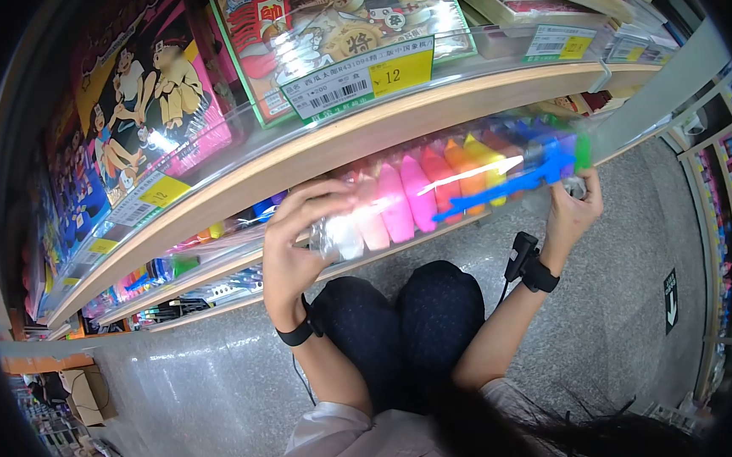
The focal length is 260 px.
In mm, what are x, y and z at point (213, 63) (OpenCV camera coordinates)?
(-96, -103, 117)

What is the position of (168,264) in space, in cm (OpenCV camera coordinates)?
(-32.3, 6.1, 33.2)

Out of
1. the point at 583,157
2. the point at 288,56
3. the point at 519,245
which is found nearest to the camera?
the point at 288,56

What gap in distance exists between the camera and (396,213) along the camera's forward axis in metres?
0.205

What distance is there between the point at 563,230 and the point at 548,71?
0.593 feet

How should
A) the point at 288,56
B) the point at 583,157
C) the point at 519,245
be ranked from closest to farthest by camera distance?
the point at 288,56, the point at 583,157, the point at 519,245

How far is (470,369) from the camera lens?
29.9cm

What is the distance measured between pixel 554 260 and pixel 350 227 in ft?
0.805

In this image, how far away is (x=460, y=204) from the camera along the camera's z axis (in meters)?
0.195

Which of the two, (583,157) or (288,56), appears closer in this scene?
(288,56)

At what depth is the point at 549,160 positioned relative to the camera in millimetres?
183

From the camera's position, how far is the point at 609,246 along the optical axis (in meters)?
0.590

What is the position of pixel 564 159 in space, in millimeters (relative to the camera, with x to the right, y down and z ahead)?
(184, -63, 182)

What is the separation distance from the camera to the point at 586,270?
597 mm

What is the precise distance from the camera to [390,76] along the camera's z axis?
12.3cm

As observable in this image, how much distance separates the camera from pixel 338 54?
0.378ft

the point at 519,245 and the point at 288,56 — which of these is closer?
the point at 288,56

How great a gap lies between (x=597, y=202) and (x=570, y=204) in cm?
3.5

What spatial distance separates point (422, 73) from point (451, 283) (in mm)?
297

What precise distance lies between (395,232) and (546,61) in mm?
187

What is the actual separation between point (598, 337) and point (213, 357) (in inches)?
52.86

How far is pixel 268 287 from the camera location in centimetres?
23.6
